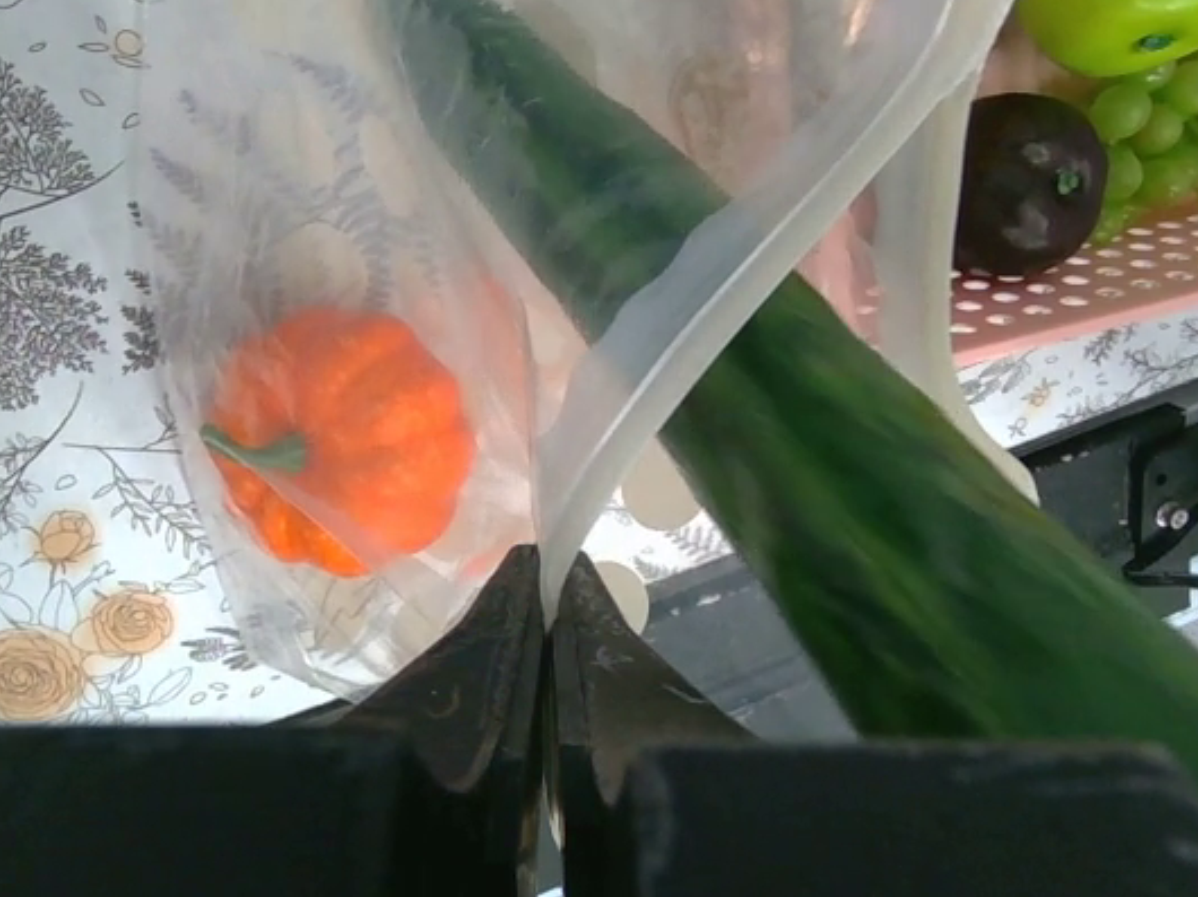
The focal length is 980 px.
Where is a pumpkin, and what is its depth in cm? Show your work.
Pixel: (342, 430)
Endpoints: (289, 318), (392, 554)
Span in the image = √((392 − 289)² + (554 − 318)²) = 257 px
True span ≈ 8.1 cm
Distance = focal length × true span ÷ span in the image = 980 × 8.1 ÷ 257 = 30.9 cm
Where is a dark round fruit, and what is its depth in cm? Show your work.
Pixel: (1034, 150)
Endpoints: (1024, 275), (1043, 95)
Span in the image = √((1043 − 1024)² + (275 − 95)²) = 181 px
True span ≈ 6.0 cm
Distance = focal length × true span ÷ span in the image = 980 × 6.0 ÷ 181 = 32.5 cm
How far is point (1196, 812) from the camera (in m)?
0.033
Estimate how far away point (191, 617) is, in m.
0.351
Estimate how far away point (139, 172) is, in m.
0.295
